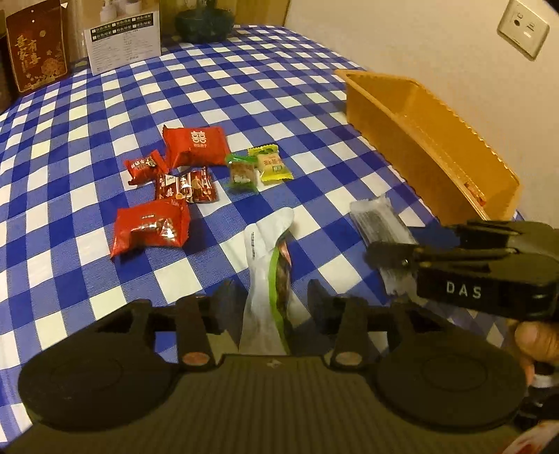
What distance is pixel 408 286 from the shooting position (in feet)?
0.582

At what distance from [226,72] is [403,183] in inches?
11.91

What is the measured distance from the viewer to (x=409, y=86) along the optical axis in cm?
35.6

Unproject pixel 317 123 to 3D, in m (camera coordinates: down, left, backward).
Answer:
(-0.122, -0.057, -0.311)

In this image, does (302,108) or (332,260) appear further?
(302,108)

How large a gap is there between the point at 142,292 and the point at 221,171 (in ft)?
0.416

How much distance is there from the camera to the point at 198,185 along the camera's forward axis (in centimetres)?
20.9

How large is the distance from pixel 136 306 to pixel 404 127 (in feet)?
0.868

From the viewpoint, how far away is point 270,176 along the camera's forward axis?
23.2cm

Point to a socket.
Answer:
(523, 26)

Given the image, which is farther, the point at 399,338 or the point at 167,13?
the point at 167,13

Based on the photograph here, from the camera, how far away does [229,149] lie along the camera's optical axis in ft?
0.807

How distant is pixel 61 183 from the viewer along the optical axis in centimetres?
19.2

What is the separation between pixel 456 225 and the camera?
0.569 feet

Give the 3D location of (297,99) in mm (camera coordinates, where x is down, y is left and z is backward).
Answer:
(-170, -36, -339)

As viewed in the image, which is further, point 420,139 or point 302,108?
point 302,108

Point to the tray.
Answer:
(429,140)

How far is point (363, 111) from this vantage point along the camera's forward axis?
0.283 m

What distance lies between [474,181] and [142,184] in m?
0.448
